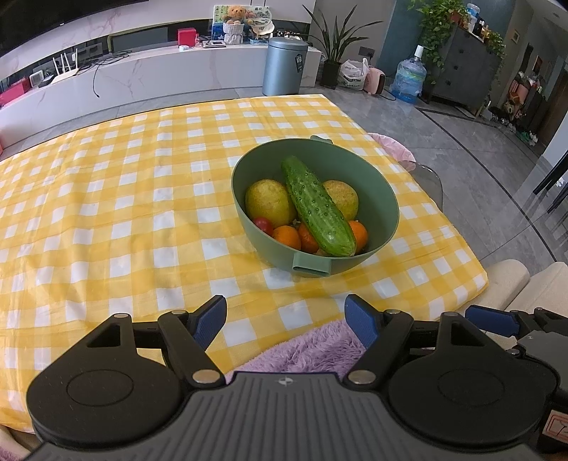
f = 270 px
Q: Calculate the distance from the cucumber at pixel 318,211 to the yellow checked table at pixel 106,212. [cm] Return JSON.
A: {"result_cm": 29.0}
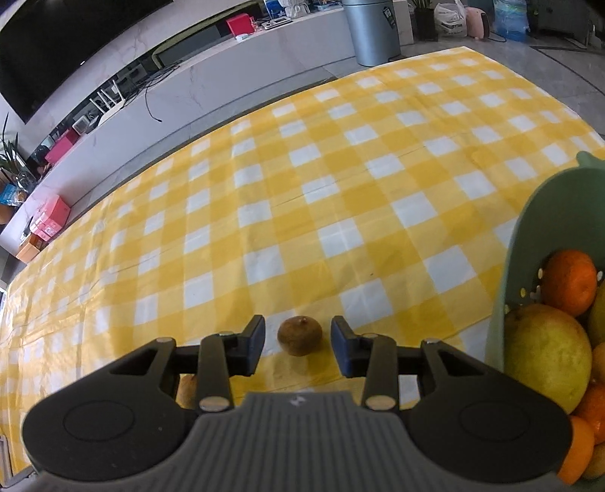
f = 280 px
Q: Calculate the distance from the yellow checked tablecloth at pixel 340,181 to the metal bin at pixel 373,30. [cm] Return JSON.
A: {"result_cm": 126.5}
